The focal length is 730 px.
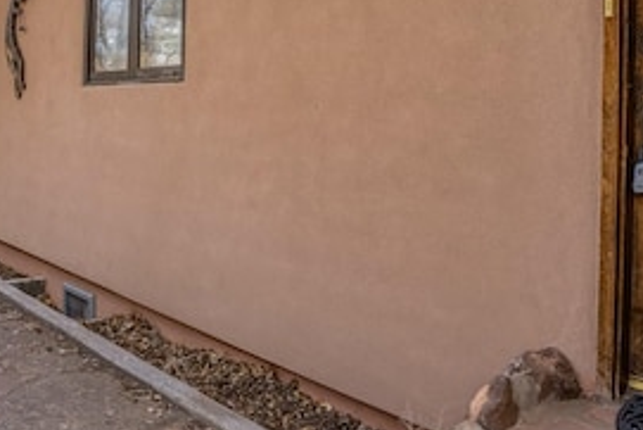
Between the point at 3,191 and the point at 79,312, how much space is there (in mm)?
1696

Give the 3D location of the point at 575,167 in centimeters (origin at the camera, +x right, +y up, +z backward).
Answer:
(80, 16, -235)

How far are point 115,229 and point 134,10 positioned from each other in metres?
1.43

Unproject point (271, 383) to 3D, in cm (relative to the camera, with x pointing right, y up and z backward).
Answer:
(-25, -78, -362)

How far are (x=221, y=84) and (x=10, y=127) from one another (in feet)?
10.8

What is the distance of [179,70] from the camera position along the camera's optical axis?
4.11 m

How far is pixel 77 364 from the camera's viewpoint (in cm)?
379

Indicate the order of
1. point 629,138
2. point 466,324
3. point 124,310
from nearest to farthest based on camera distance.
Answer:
point 629,138
point 466,324
point 124,310

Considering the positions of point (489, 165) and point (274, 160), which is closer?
point (489, 165)

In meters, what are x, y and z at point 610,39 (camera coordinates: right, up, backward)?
(0.88, 0.54, -2.21)

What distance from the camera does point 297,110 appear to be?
331cm

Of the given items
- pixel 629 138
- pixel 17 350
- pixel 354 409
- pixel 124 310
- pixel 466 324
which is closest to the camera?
pixel 629 138

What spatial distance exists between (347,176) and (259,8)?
100cm

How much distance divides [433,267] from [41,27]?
4.22 meters

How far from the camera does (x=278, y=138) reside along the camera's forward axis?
343 centimetres

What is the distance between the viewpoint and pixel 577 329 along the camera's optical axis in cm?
240

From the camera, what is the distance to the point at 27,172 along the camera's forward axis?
595 centimetres

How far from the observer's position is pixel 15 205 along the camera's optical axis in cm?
619

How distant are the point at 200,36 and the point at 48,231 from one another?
2.56m

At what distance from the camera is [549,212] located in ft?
7.98

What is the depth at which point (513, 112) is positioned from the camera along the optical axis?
2.49 metres

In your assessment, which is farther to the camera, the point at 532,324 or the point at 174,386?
the point at 174,386

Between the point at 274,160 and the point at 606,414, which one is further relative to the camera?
the point at 274,160
